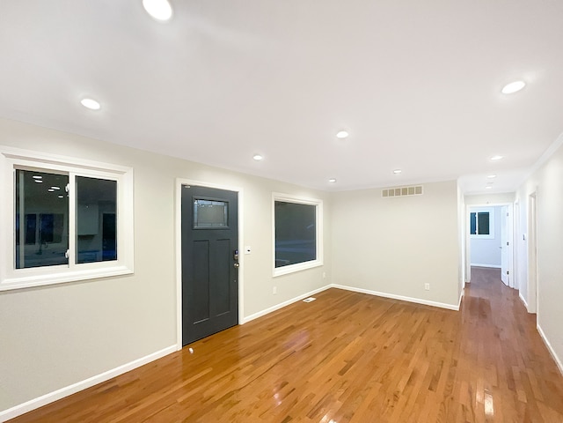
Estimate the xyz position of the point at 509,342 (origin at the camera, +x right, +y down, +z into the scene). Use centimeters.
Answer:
(299, 171, 319)

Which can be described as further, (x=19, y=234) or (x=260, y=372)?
(x=260, y=372)

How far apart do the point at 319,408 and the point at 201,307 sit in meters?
1.92

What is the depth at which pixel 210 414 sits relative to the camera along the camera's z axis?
1998mm

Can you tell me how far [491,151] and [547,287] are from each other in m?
1.84

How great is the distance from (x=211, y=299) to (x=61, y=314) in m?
1.61

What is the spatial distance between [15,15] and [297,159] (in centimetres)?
268

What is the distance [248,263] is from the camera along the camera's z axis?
3.95 metres

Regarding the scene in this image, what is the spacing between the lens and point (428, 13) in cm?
103

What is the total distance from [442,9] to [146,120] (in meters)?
2.14

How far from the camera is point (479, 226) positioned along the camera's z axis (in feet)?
29.4

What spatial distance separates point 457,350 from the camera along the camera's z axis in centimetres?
300

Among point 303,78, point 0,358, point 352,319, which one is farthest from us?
point 352,319

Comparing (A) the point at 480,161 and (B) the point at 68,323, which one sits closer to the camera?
(B) the point at 68,323

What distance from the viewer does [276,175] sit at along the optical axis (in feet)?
14.3

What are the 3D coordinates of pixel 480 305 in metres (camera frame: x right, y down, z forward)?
(3.84, 1.80, 4.69)

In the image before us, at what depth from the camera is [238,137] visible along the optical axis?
2.48 metres

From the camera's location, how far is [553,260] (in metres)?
2.75

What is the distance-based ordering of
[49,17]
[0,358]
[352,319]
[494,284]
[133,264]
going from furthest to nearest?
[494,284], [352,319], [133,264], [0,358], [49,17]

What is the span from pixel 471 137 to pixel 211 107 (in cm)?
251

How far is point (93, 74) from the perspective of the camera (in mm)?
1446

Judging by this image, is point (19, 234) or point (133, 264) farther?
point (133, 264)

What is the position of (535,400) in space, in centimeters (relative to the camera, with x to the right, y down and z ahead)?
(222, 165, 213)
